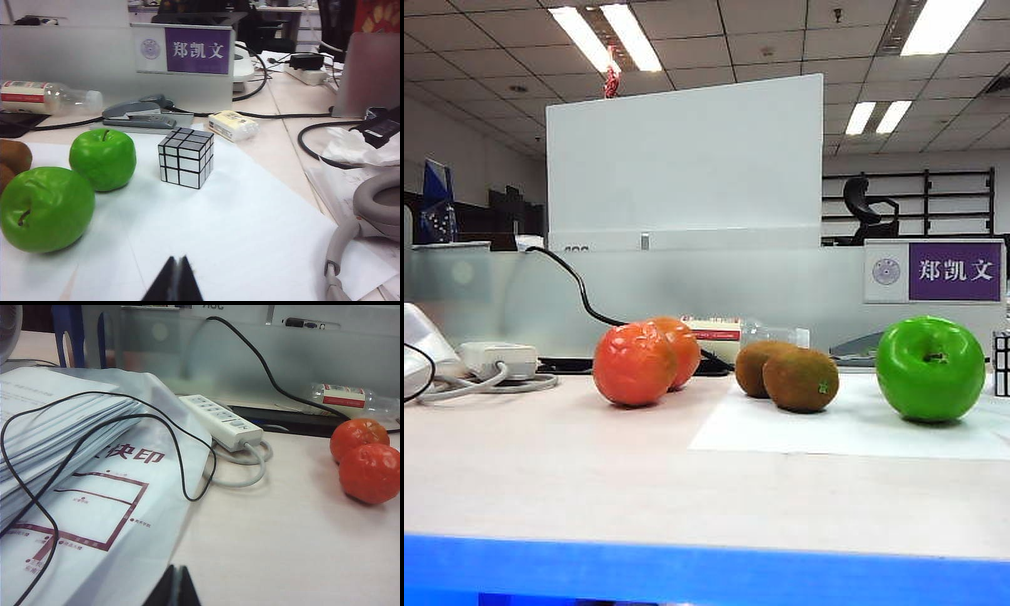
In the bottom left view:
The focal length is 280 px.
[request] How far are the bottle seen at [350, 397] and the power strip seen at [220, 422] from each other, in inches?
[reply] 11.6 in
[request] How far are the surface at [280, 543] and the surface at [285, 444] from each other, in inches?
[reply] 9.2 in
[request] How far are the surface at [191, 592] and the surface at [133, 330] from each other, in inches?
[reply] 24.5 in
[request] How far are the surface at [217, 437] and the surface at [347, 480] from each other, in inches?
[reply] 7.7 in
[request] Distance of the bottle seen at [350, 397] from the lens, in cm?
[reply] 56.9 cm
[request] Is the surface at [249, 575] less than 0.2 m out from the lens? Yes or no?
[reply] No
